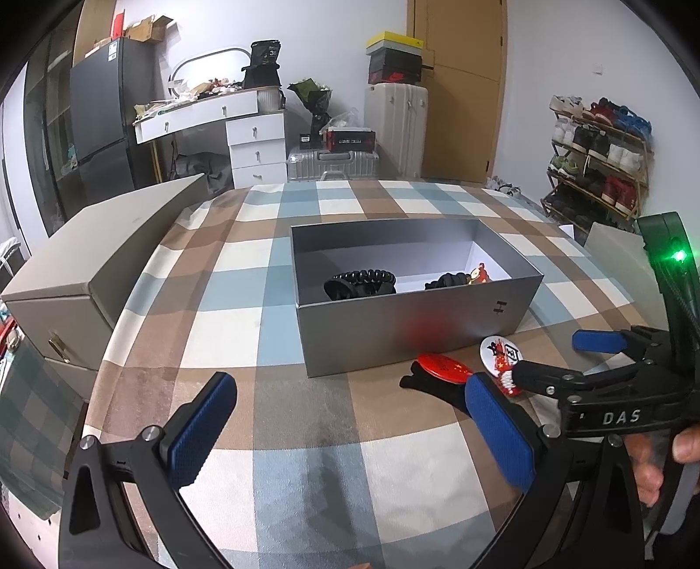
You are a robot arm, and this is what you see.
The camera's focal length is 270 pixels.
The small red-gold trinket at pixel (x=476, y=273) to the white dresser at pixel (x=258, y=144), how far?
A: 154.9 centimetres
B: 43.6 centimetres
C: 23.1 centimetres
D: 82.2 centimetres
=> A
I want to know how far the red round badge at pixel (x=444, y=365) is from the white round badge at pixel (x=499, y=352).
A: 3.9 centimetres
B: 5.9 centimetres
C: 2.6 centimetres
=> B
Guess how far the white round badge at pixel (x=499, y=352) is from the lens.
A: 18.2 centimetres
B: 12.4 centimetres
=> A
Is the gap between the camera and the red round badge at pixel (x=444, y=365) smaller than 30 centimetres?
A: Yes
B: No
=> A
300 centimetres: is the spot at (x=431, y=153) farther than that from the camera?
A: No
B: Yes
=> A
Tell me the distance from the camera to the small red-gold trinket at pixel (x=476, y=273).
A: 11.5 centimetres
B: 17.9 centimetres
=> B
